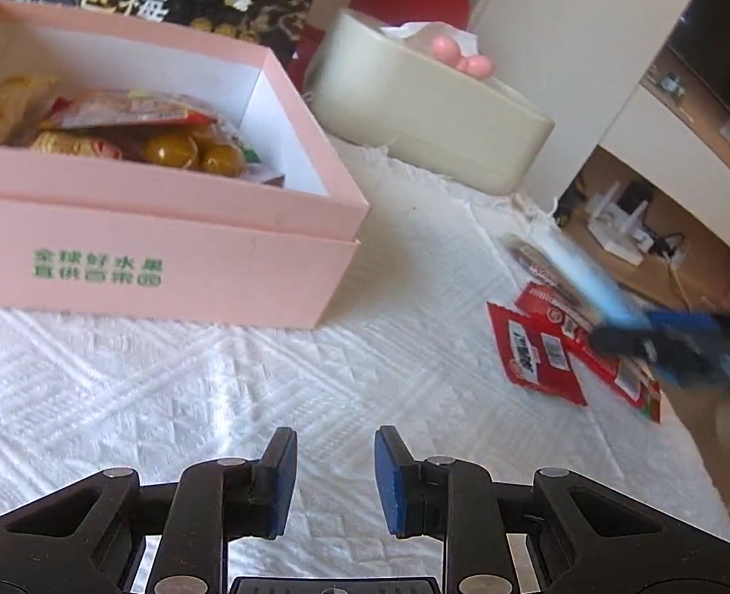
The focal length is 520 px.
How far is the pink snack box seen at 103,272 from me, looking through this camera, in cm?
16.6 centimetres
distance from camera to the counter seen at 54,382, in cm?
15.1 centimetres
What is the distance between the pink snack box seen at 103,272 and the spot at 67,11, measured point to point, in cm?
20.2 centimetres
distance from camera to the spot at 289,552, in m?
0.148 metres
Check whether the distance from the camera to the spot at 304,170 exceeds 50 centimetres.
No
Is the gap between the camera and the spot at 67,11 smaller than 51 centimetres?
Yes
